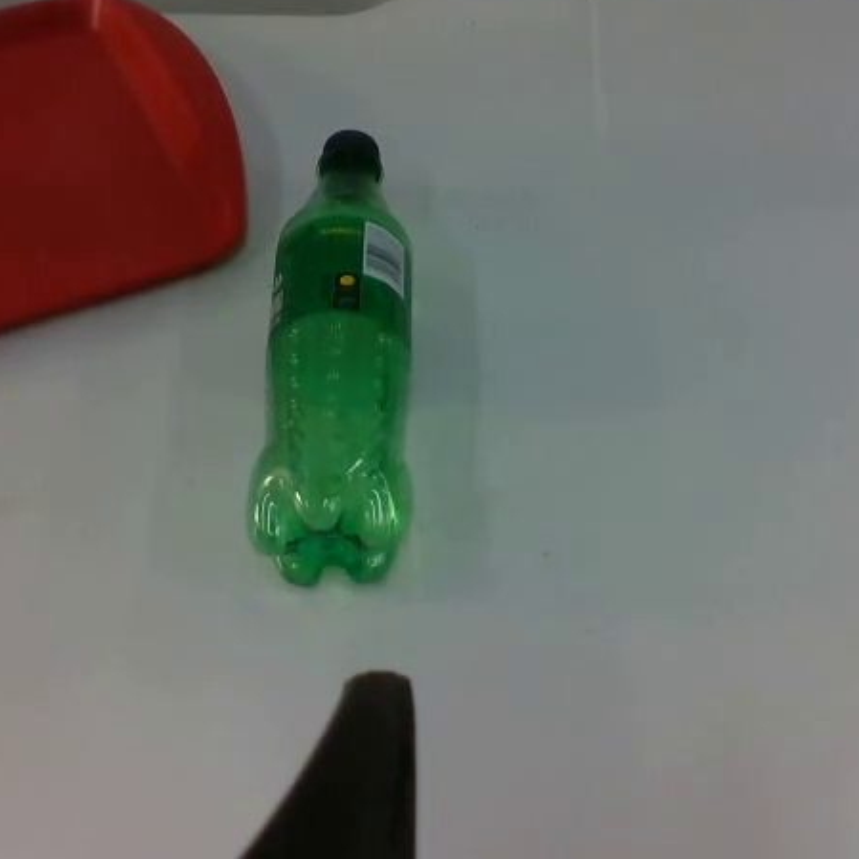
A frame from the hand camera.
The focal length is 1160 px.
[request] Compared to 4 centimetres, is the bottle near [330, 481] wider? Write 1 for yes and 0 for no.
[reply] 1
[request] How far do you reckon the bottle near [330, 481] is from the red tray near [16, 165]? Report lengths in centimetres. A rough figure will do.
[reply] Straight-line distance, the bottle near [330, 481] to the red tray near [16, 165]: 31 centimetres.
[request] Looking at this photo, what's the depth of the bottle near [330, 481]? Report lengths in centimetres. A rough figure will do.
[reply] The distance from the camera to the bottle near [330, 481] is 43 centimetres.
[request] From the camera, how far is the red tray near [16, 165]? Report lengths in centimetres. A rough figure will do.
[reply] Relative to the camera, the red tray near [16, 165] sits at a depth of 62 centimetres.
